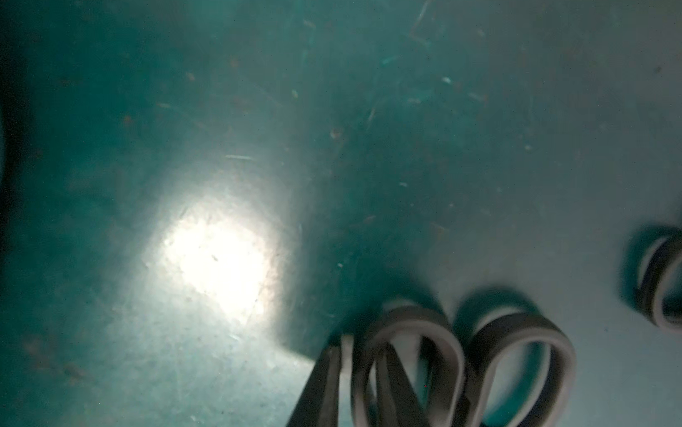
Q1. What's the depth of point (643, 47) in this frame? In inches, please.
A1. roughly 3 inches

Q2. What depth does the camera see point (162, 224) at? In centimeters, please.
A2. roughly 8 centimeters

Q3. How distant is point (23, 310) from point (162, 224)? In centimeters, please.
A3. roughly 5 centimeters

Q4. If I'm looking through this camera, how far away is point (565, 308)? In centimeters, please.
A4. roughly 10 centimeters

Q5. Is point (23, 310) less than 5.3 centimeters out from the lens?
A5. no

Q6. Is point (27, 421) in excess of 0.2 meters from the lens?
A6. no

